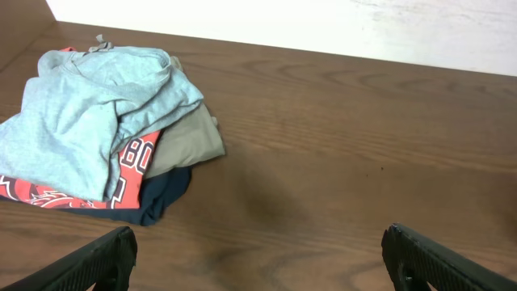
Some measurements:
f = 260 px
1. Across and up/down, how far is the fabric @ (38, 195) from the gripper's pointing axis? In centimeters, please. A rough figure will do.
Left: 28 cm, down: 13 cm.
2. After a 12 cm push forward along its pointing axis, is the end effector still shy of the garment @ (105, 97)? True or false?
True.
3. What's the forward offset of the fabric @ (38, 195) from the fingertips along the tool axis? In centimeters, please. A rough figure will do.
20 cm.
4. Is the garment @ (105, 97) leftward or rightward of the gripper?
Left.
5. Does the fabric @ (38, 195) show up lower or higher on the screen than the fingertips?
Higher.
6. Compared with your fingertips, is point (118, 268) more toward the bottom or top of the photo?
Bottom.
